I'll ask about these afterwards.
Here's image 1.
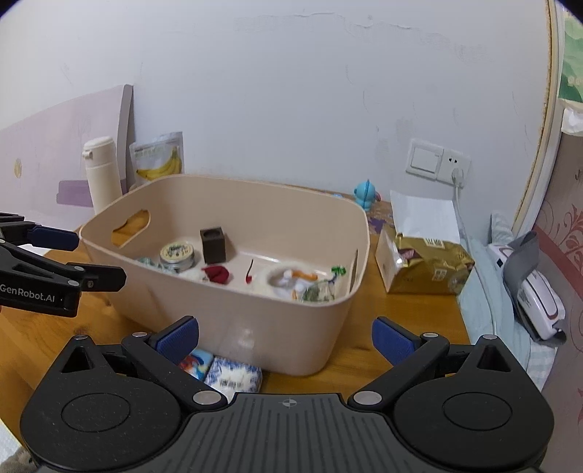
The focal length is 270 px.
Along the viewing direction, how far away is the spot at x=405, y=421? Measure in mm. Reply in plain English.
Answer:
47 mm.
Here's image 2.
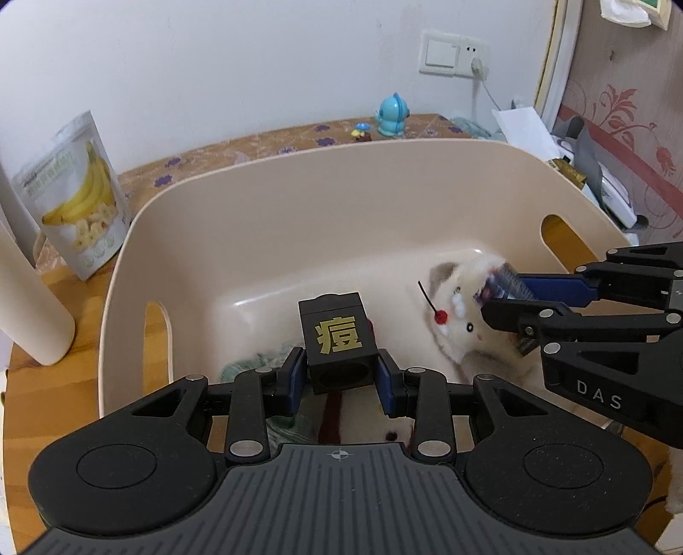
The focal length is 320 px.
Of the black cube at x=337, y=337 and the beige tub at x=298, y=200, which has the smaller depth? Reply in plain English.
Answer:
I'd say the black cube.
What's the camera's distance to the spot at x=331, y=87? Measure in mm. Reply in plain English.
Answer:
Looks like 469 mm.
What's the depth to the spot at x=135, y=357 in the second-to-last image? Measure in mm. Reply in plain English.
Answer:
It's about 71 mm away.
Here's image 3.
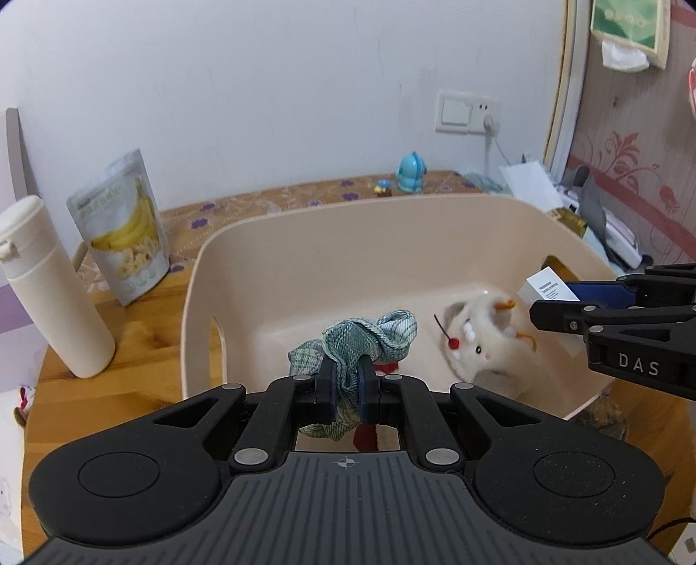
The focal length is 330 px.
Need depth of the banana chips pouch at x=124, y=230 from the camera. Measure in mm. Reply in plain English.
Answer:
Roughly 301 mm from the viewpoint.
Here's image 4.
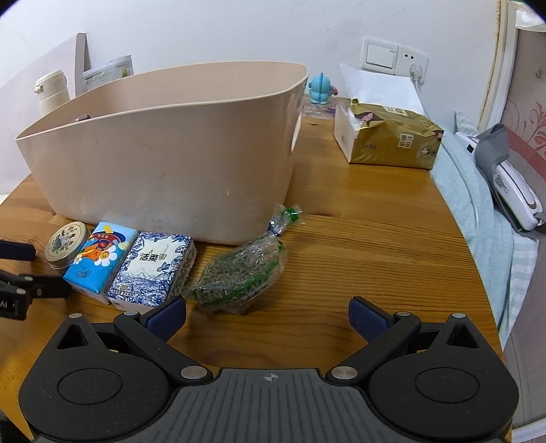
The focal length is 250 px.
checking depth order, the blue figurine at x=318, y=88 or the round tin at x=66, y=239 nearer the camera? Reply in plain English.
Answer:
Should be the round tin.
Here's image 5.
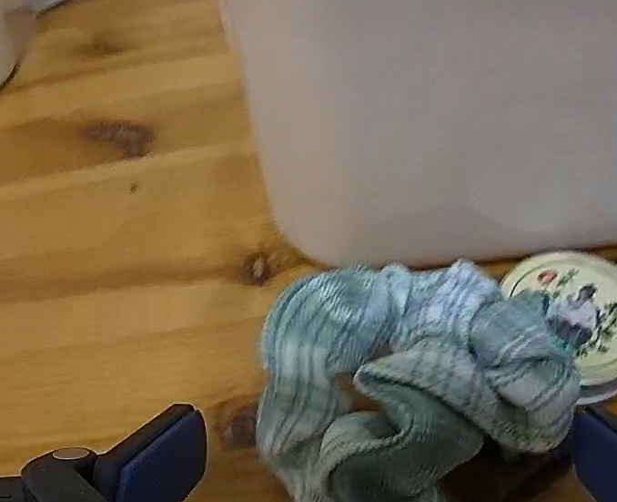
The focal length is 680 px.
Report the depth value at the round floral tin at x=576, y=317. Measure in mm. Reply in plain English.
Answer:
Estimated at 198 mm.
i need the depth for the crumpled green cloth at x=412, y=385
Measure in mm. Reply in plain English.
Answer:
About 139 mm from the camera.
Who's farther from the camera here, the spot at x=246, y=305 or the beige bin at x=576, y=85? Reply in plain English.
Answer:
The spot at x=246, y=305, it's more distant.
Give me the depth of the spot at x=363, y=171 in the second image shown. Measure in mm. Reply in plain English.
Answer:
I'd say 213 mm.
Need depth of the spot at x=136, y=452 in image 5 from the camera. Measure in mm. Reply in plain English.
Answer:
Estimated at 115 mm.
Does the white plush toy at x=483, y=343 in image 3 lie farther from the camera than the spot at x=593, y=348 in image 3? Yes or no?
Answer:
yes
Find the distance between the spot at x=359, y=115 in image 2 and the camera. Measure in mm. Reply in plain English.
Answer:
That's 527 mm.
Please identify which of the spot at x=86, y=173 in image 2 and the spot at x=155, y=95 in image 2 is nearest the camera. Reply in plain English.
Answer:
The spot at x=86, y=173 in image 2 is closer.
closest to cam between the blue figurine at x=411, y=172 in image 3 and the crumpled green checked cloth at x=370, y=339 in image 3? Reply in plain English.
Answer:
The crumpled green checked cloth, by the look of it.
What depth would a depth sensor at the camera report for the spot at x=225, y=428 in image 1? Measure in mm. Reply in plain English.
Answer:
That's 47 mm.
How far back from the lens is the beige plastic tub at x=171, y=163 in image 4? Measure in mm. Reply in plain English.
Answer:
That's 136 mm.
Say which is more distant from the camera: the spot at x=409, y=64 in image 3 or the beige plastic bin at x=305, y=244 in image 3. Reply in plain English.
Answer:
Probably the spot at x=409, y=64 in image 3.
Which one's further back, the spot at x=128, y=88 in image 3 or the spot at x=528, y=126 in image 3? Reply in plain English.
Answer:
The spot at x=528, y=126 in image 3 is farther.
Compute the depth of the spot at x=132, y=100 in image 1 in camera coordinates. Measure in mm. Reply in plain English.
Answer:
Its depth is about 618 mm.
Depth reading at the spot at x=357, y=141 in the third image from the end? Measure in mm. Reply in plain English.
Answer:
561 mm or so.
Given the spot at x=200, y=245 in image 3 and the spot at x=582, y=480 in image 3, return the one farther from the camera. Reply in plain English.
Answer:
I'd go with the spot at x=200, y=245 in image 3.
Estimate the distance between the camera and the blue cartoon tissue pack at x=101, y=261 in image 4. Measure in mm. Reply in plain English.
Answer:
The blue cartoon tissue pack at x=101, y=261 in image 4 sits about 164 mm away.
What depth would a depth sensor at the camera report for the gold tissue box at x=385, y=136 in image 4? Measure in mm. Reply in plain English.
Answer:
It's roughly 269 mm from the lens.
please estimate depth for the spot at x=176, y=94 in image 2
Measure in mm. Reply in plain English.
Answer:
About 378 mm.
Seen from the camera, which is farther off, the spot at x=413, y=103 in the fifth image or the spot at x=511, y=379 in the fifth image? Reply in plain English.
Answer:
I think the spot at x=413, y=103 in the fifth image.
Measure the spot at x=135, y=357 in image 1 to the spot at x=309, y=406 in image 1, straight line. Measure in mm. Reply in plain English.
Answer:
Approximately 55 mm.
